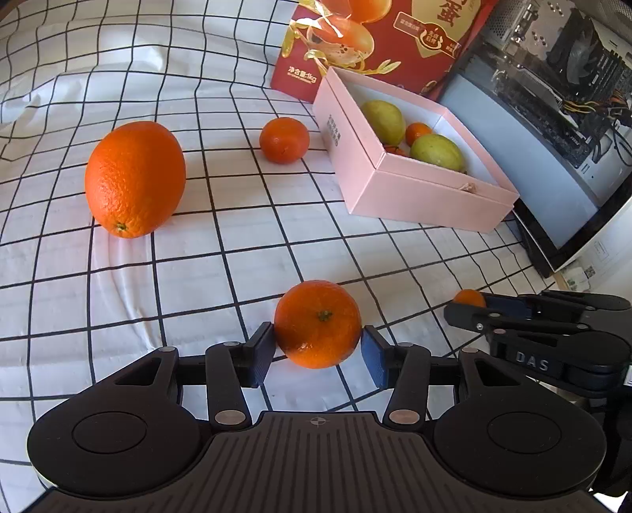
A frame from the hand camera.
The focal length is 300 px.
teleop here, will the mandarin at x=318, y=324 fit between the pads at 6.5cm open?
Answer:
yes
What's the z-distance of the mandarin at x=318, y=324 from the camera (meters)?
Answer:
Estimated at 0.129m.
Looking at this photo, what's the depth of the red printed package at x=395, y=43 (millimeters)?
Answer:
Depth: 296mm.
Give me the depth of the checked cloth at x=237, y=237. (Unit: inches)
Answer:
Estimated at 8.0in.
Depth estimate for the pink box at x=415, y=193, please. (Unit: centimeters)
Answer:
I'd say 24.3cm.
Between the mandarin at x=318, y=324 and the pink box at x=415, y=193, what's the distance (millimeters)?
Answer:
Somewhere around 166mm.
